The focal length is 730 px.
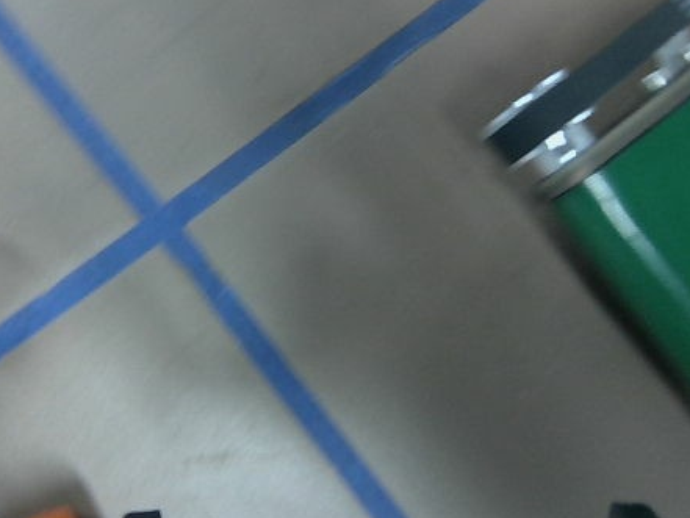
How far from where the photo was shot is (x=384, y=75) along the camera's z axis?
26.3cm

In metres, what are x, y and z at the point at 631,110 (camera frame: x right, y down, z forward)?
(0.077, -0.040, 0.198)

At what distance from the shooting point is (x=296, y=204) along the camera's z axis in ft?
0.848

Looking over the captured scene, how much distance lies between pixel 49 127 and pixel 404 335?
0.479 feet

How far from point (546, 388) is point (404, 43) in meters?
0.134

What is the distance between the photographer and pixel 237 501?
9.91 inches

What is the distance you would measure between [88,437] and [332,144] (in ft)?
0.440

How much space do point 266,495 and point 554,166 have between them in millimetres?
147

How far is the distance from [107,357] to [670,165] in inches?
7.40

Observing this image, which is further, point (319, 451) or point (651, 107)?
point (319, 451)

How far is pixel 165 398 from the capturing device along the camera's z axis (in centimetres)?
25.2

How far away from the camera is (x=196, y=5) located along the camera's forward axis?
0.853ft

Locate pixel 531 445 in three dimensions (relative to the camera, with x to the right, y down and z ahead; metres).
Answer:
(0.066, 0.066, 0.259)

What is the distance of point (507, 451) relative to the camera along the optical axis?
10.18 inches

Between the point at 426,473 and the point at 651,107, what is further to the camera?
the point at 426,473

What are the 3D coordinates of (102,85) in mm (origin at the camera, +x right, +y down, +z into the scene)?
(-86, -62, 256)

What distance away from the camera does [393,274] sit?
10.20 inches

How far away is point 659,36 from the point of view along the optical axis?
208 millimetres

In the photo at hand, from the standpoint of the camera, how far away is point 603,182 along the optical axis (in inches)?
7.53

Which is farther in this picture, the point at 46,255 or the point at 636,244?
the point at 46,255

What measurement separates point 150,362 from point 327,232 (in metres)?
0.077
